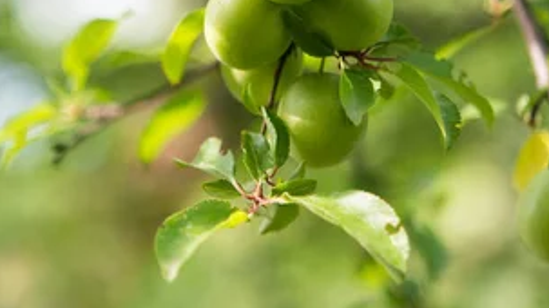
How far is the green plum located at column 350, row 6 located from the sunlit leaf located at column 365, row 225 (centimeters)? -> 8.2 cm
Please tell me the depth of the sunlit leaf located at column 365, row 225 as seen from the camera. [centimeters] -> 52.1 cm
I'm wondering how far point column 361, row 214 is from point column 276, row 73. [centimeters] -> 7.9 cm
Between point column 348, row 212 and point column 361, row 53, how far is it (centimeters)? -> 7.0 cm
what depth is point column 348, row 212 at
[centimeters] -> 53.1 cm
